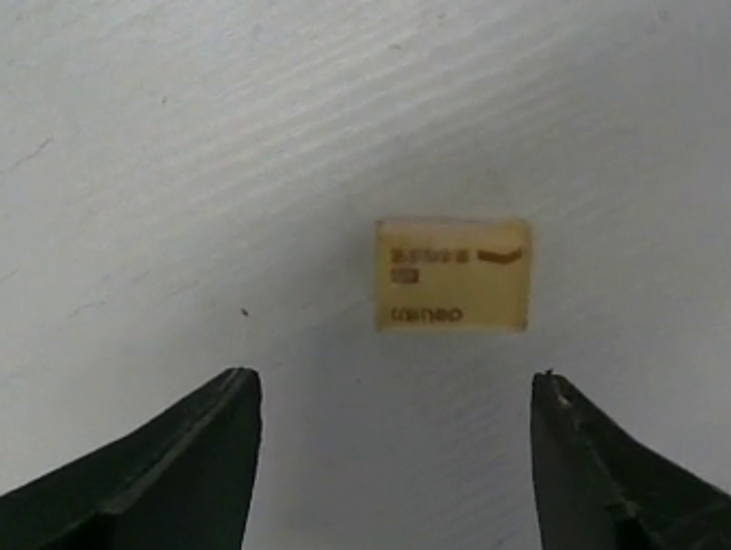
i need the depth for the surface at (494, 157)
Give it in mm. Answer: 175
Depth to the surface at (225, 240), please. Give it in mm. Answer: 181
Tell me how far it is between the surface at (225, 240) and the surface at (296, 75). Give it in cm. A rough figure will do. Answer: 4
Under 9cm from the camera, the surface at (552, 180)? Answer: no
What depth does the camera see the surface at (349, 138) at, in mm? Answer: 174
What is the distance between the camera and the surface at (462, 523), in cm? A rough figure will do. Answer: 20
